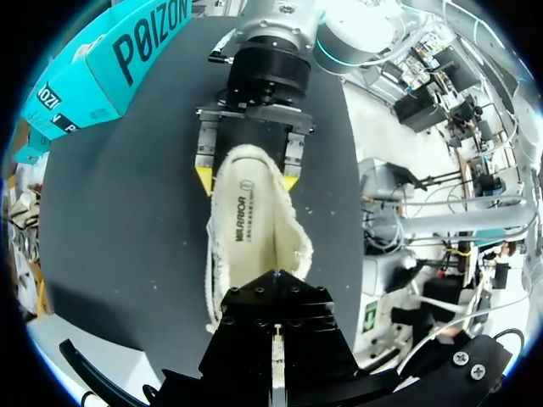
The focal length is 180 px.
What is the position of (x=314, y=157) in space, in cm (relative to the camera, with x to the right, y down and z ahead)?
(6.0, -8.0, 27.1)

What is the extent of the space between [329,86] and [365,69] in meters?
1.66

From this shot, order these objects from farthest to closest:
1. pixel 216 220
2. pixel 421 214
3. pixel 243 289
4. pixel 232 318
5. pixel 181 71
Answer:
pixel 421 214
pixel 181 71
pixel 216 220
pixel 243 289
pixel 232 318

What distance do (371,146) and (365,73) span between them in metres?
0.83

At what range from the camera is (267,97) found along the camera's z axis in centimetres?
12.5

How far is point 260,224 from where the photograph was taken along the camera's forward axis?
0.20m

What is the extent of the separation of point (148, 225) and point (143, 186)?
5.1cm

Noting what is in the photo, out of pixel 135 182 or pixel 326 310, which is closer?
pixel 326 310

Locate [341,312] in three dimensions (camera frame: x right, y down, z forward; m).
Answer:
(0.112, 0.179, 0.255)

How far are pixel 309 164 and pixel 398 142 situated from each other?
1.87 m

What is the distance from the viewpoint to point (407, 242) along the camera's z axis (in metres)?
0.89

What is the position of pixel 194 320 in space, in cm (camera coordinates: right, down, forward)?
(-10.9, 15.1, 18.8)

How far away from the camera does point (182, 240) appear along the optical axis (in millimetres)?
200

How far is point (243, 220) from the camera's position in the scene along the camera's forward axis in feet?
0.65

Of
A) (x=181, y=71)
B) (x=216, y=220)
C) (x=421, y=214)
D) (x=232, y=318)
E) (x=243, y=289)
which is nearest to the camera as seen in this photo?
(x=232, y=318)

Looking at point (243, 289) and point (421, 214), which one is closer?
point (243, 289)

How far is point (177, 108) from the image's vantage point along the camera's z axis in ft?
0.70

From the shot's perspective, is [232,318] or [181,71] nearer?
[232,318]

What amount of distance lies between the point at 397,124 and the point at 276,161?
2.12 m

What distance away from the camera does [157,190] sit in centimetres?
19.6

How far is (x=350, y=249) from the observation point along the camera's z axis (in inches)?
10.72

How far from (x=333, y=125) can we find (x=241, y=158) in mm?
201

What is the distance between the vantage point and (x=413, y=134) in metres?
1.67
